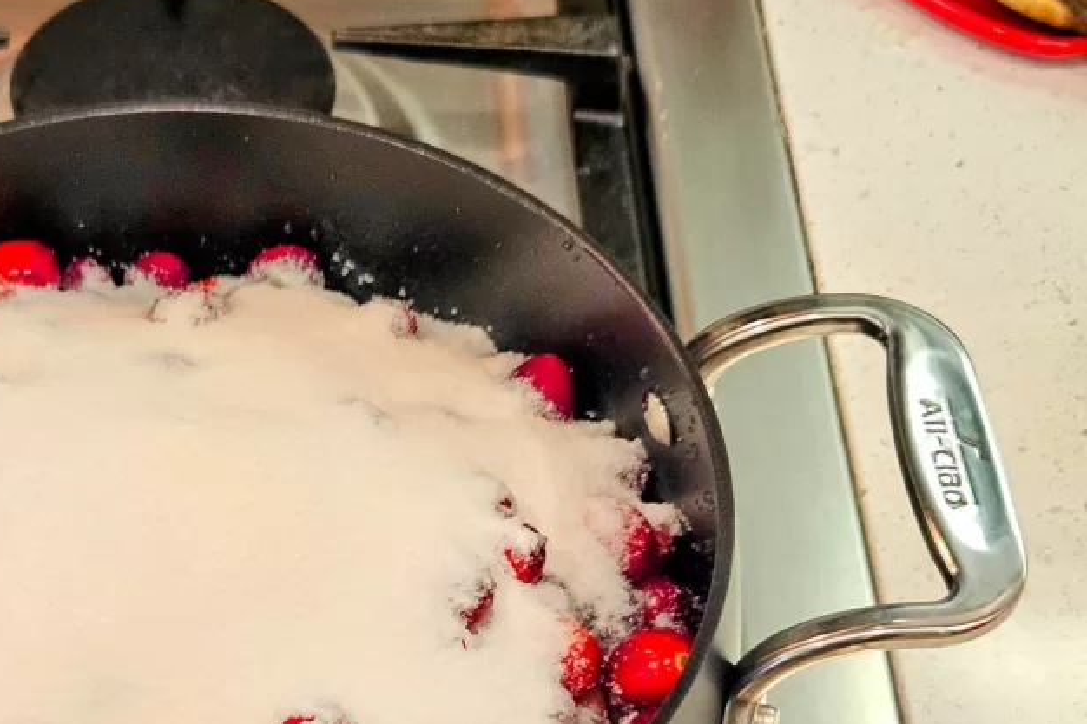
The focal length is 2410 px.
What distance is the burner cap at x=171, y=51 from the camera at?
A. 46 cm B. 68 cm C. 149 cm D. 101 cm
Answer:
B.
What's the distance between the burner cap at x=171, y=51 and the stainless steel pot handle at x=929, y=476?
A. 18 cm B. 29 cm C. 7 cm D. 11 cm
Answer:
B.
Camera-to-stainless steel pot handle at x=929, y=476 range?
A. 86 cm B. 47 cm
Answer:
B.
